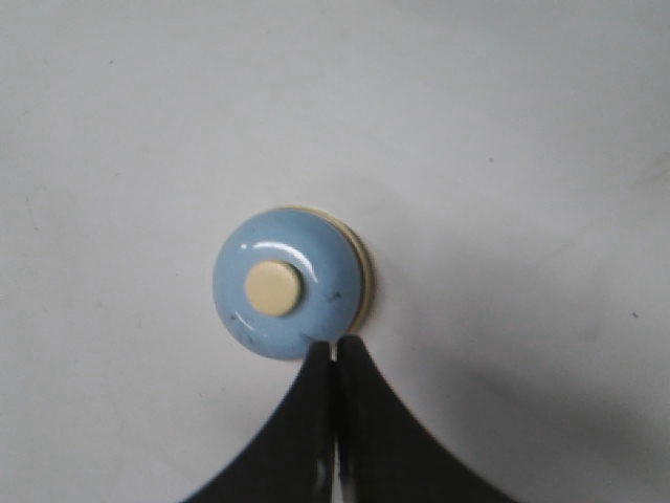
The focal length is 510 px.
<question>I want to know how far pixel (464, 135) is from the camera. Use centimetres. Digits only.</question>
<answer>21.9</answer>
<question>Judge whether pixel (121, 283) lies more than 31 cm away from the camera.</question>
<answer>no</answer>
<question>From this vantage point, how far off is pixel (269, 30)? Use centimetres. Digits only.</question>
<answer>23.4</answer>
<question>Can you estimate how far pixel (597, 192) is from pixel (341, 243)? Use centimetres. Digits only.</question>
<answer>10.6</answer>
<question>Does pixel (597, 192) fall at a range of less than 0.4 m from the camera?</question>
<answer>yes</answer>
